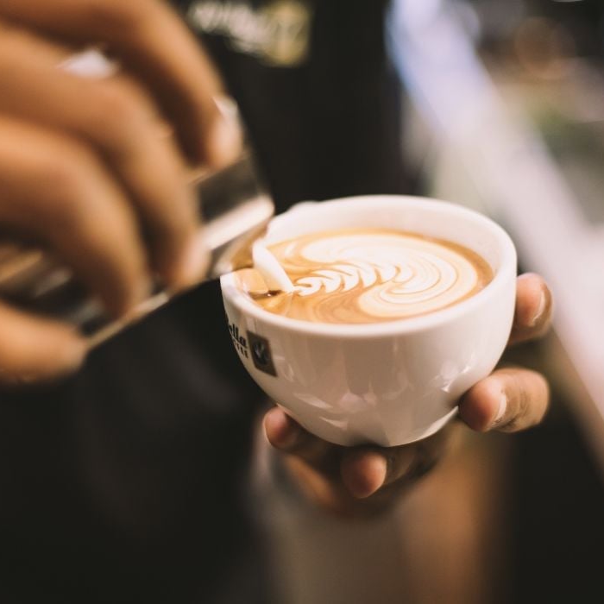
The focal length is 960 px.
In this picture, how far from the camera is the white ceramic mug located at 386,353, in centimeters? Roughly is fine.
about 30 centimeters
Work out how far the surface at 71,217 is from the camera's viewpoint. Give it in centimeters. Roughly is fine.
about 24 centimeters
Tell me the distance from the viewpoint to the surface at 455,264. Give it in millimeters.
about 374 millimeters
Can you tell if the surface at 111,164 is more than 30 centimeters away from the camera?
no
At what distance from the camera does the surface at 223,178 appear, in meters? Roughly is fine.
about 0.28 meters
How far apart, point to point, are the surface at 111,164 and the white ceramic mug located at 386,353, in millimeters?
about 108 millimeters
